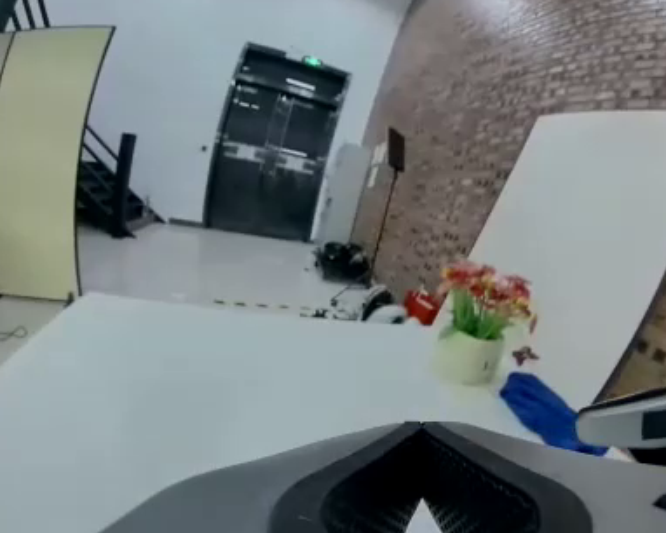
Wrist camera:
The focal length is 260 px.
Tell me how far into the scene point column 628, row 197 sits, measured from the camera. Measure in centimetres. 53.6
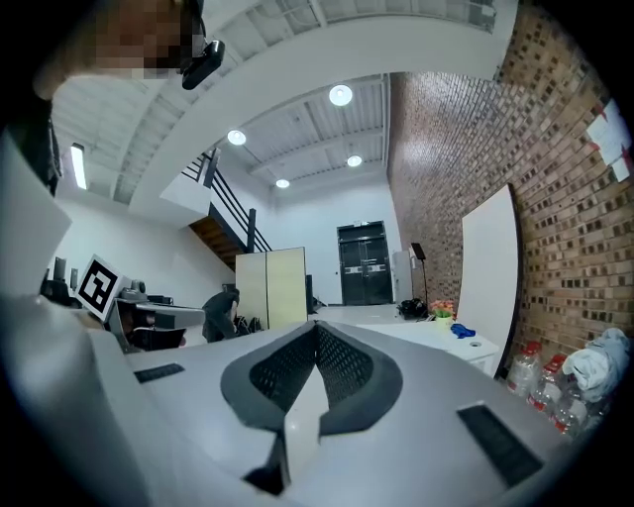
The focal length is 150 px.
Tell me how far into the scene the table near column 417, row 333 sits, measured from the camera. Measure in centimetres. 81.2
